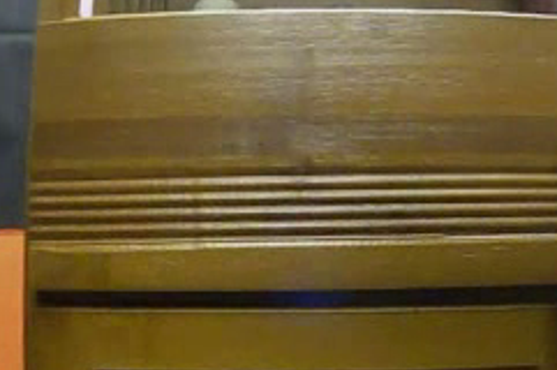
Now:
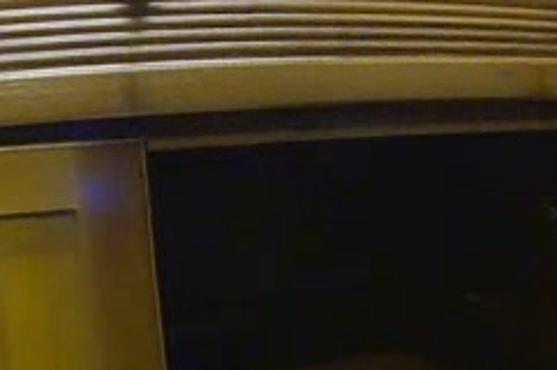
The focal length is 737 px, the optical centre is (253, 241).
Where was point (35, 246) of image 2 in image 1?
out of view
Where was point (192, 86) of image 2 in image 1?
out of view
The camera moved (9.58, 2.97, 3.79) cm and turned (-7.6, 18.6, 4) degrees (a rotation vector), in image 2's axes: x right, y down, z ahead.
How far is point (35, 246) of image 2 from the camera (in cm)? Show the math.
Same point in image 1: out of view, so can't triangulate
Depth by eye ≈ 28.9 cm
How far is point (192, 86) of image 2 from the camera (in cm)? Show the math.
Same point in image 1: out of view, so can't triangulate
Depth by eye ≈ 30.2 cm
